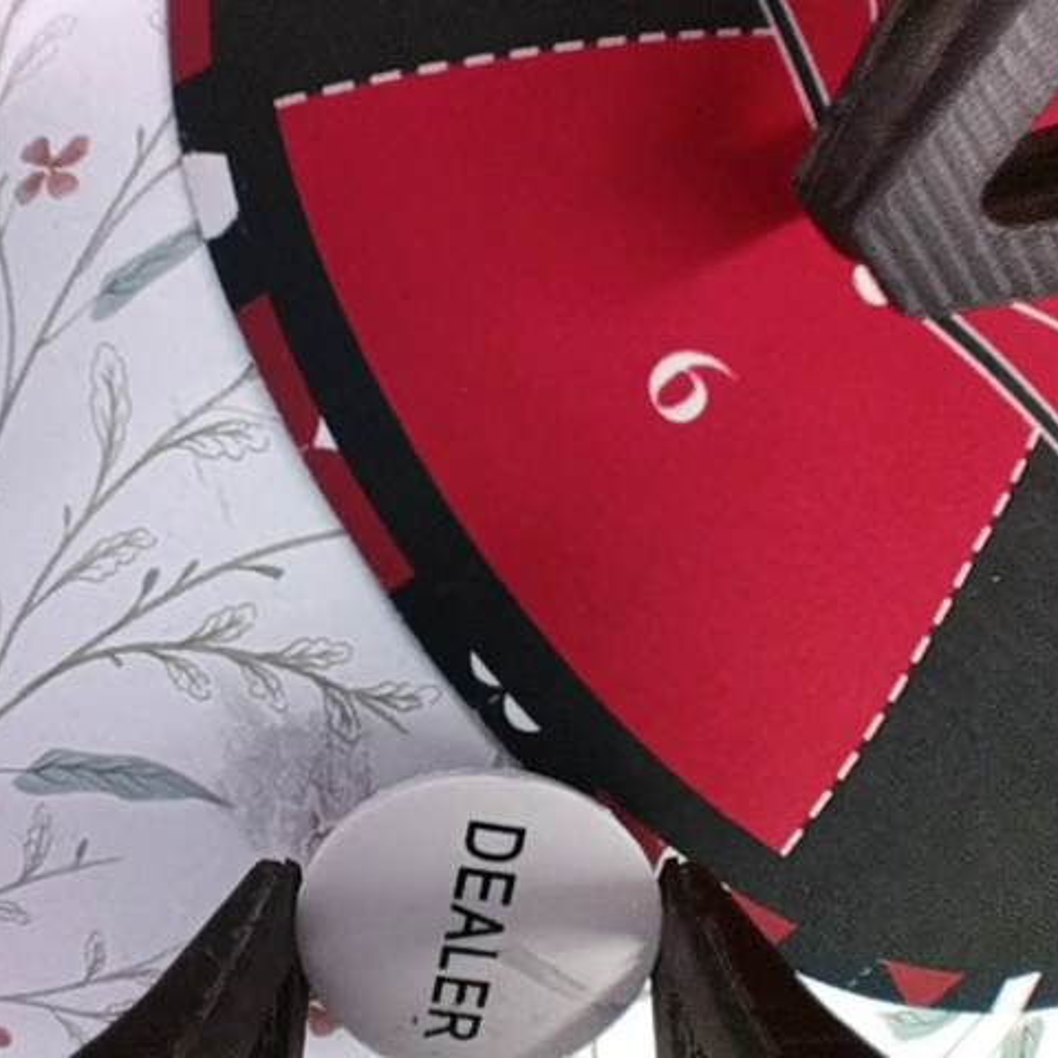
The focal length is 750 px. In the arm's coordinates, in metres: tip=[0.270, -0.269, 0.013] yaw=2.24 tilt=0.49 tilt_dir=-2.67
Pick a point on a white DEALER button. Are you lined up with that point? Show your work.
White DEALER button: at (481, 918)
Where the gripper would land: (481, 899)
Error right in the image ≈ -0.001 m
Error up in the image ≈ 0.002 m
Image right, in the arm's axes = (cos(yaw), sin(yaw)) = (cos(2.24), sin(2.24)) = (-0.620, 0.784)
Image up, in the arm's axes = (-sin(yaw), cos(yaw)) = (-0.784, -0.620)
Move = error right * image right + error up * image up = -0.001 * (-0.620, 0.784) + 0.002 * (-0.784, -0.620) = (-0.001, -0.002) m
New position = tip + move = (0.270, -0.269) + (-0.001, -0.002) = (0.269, -0.271) m
Distance to move = sqrt((-0.001)^2 + (-0.002)^2) = 0.002 m
Lined up (within 0.02 m)? 0.002 < 0.02, so yes
